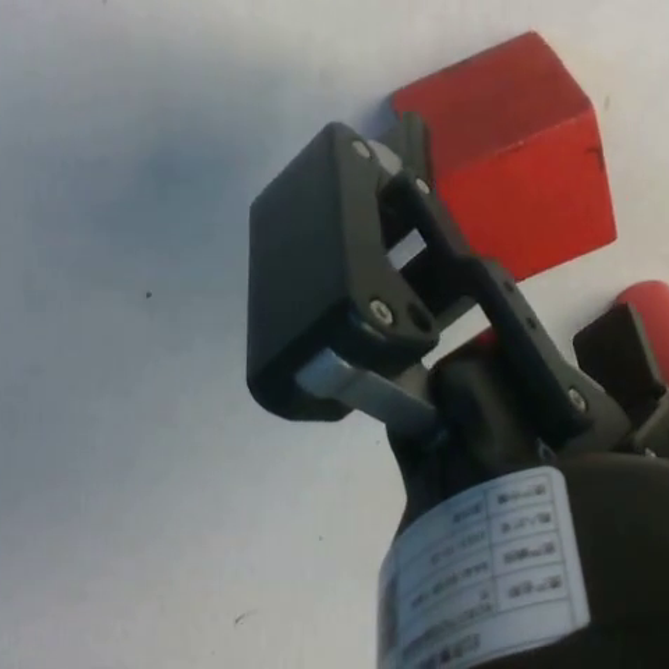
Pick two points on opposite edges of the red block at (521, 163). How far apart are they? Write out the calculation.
Actual size ≈ 6.8 cm
Edges: (469, 58), (569, 258)
Size in pixels = √((569 - 469)² + (258 - 58)²) = 224 px
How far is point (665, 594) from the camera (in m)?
0.107
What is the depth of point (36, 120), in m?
0.247
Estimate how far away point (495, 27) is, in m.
0.260
